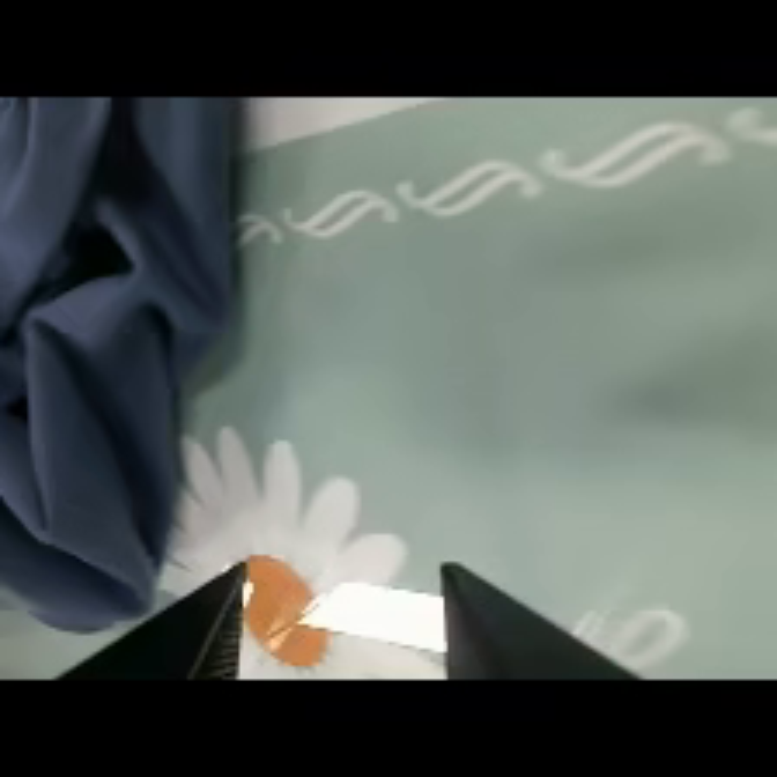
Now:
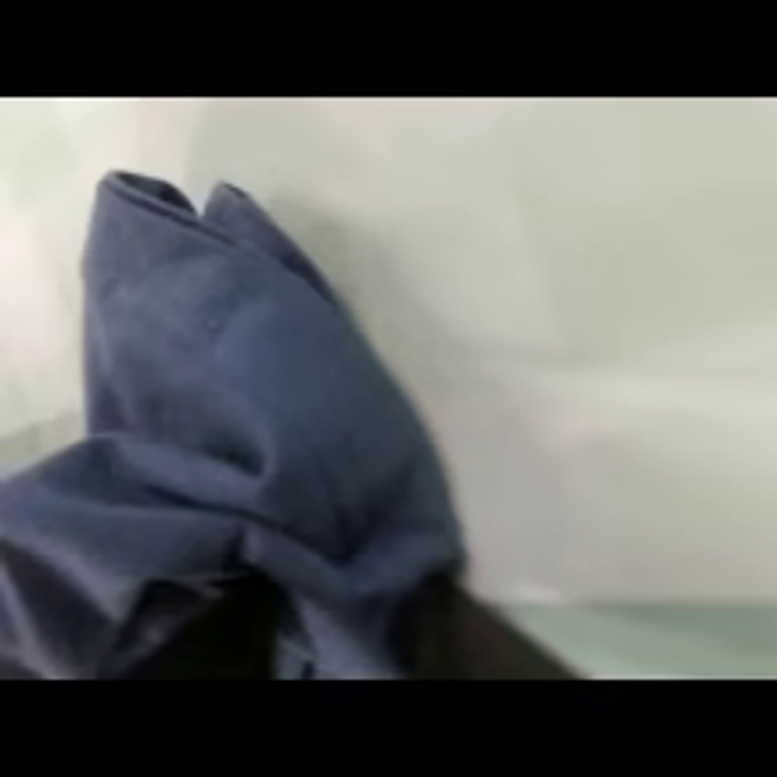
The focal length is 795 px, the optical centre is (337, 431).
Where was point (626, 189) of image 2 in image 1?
out of view
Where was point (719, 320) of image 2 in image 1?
out of view
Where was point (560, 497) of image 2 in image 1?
out of view
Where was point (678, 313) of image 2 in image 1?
out of view
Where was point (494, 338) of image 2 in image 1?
out of view
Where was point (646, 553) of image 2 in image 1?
out of view
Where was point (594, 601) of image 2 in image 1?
out of view
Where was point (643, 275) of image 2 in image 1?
out of view
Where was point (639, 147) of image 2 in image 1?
out of view
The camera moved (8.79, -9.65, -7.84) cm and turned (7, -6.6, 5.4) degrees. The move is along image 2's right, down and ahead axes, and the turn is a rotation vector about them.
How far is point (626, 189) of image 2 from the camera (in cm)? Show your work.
In image 1: out of view, so can't triangulate
Depth ≈ 12.6 cm
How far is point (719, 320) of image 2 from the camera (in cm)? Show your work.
In image 1: out of view, so can't triangulate
Depth ≈ 12.2 cm
